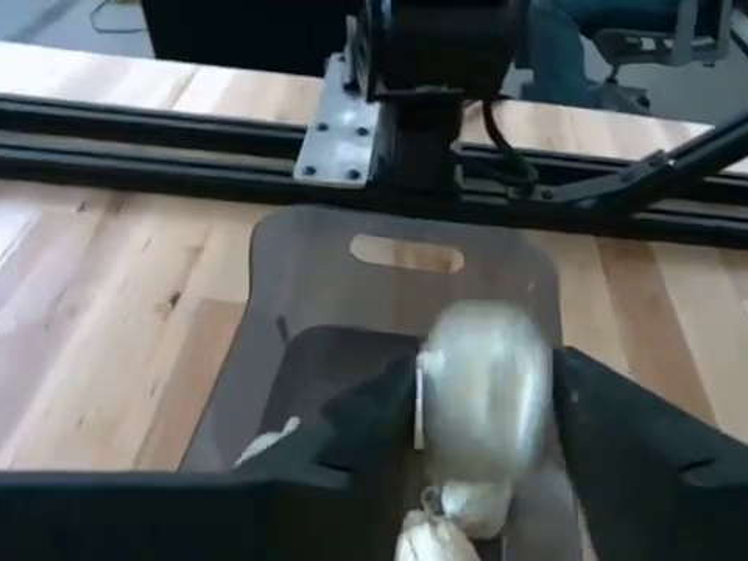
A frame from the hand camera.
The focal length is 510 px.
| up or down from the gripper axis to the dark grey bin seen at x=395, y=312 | down |
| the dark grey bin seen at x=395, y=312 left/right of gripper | left |
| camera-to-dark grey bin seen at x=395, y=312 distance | 29.5cm |
